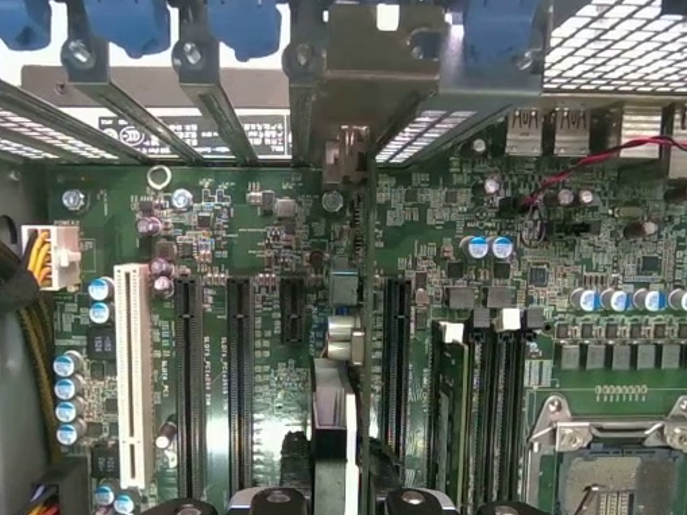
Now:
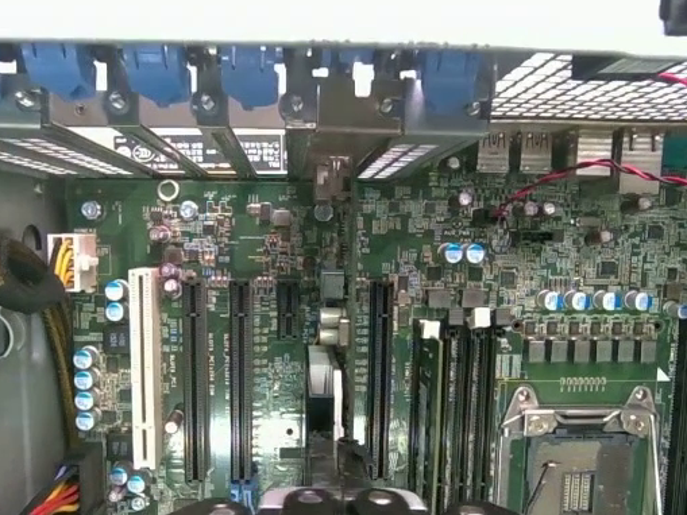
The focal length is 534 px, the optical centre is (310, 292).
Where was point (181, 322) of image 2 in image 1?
[174, 325]
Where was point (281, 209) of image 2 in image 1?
[285, 198]
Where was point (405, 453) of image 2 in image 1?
[424, 470]
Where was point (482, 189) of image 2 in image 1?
[509, 176]
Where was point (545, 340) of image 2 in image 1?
[580, 344]
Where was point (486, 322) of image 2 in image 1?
[515, 325]
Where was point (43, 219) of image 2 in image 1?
[20, 209]
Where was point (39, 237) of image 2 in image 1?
[14, 230]
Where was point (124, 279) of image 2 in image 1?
[110, 277]
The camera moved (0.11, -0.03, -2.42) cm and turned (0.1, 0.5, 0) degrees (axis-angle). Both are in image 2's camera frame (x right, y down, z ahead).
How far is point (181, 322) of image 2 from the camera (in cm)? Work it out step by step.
In image 1: (174, 325)
Lens distortion: small
Corrected for the turn = (174, 325) rotated by (-0.1, -0.5, 0) degrees = (169, 326)
Disparity in x = 169 − 181 = -12 px
Pixels from centre = 169 − 310 = -141 px
Depth = (focal length × move right − pixels from centre × move ahead) ÷ disparity = (534 × 0.11 − (-141) × (-2.42)) ÷ (-12) = (58.74 − 341.22) ÷ (-12) = -282.48 ÷ (-12) = 23.5 cm
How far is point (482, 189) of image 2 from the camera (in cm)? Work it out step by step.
In image 1: (509, 176)
Lens distortion: small
Corrected for the turn = (509, 176) rotated by (-0.1, -0.5, 0) degrees = (504, 177)
Disparity in x = 504 − 482 = 22 px
Pixels from centre = 504 − 310 = 194 px
Depth = (focal length × move right − pixels from centre × move ahead) ÷ disparity = (534 × 0.11 − 194 × (-2.42)) ÷ 22 = (58.74 − (-469.48)) ÷ 22 = 528.22 ÷ 22 = 24.0 cm
